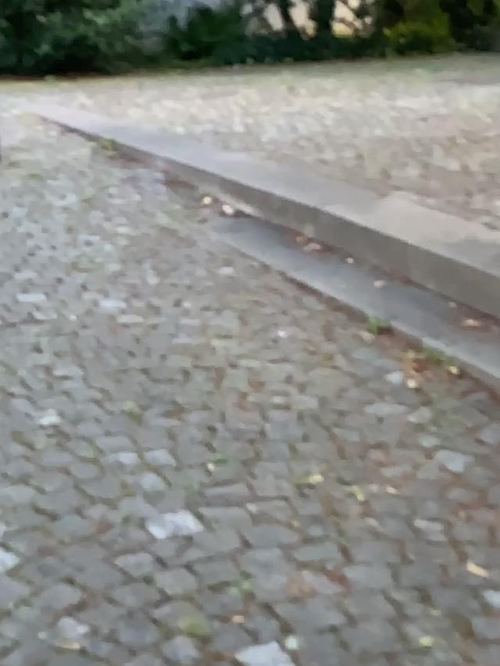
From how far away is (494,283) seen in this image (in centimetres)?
397

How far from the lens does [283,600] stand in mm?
2425

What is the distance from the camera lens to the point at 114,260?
4.89 metres

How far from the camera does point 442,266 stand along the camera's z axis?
13.9 ft

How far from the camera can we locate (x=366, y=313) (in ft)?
13.9

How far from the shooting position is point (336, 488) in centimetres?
291

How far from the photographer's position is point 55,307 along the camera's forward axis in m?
4.24

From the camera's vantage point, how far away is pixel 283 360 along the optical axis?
3.77m

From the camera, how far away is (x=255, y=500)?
9.29 feet
